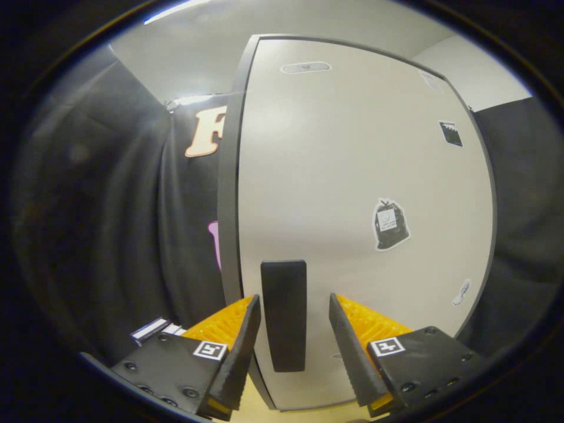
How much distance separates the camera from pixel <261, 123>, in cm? 14.9 cm
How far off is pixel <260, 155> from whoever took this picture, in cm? 14.8 cm
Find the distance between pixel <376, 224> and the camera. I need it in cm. 14.3 cm
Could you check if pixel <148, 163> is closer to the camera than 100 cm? yes
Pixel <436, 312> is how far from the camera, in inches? 5.3 in
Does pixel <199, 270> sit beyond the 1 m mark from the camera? no
